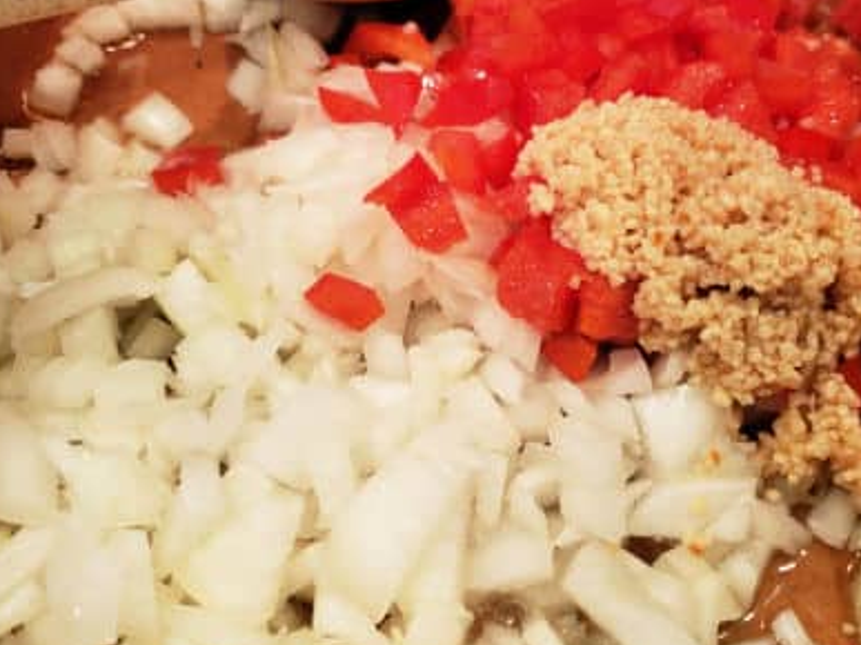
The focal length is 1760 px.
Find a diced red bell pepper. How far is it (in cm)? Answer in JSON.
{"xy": [539, 279], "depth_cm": 26.5}
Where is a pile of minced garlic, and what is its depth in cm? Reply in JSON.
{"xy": [757, 288], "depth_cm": 25.3}
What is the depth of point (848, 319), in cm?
26.0
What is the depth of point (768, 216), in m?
0.26
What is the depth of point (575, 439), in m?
0.26
